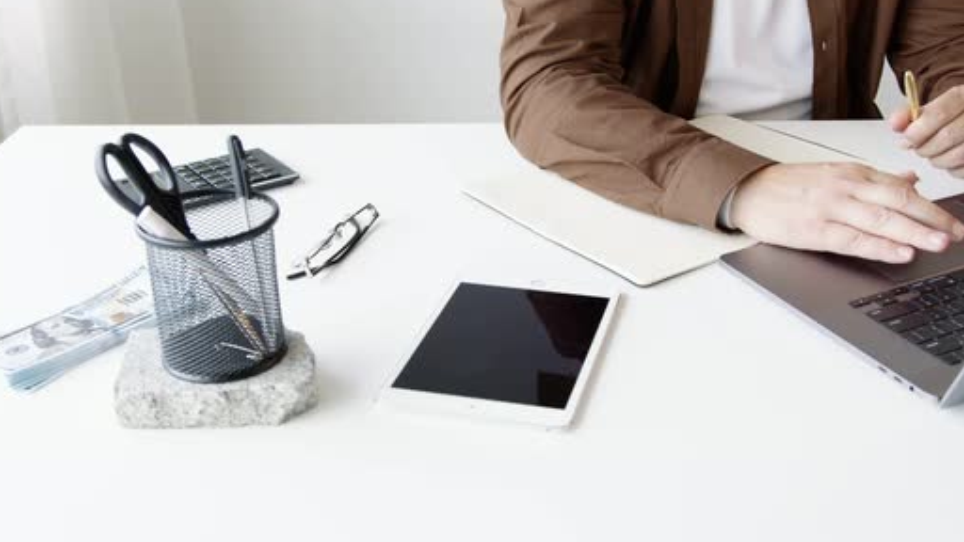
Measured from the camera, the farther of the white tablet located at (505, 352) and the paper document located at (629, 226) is the paper document.
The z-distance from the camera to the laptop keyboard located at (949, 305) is 1102 millimetres.
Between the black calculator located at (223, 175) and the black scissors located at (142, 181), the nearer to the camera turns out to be the black scissors.
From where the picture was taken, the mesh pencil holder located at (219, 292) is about 1001 millimetres away.
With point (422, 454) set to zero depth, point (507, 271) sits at 207 millimetres.
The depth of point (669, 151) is 1310 millimetres.
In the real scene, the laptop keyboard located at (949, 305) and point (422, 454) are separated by 394 millimetres, point to point.
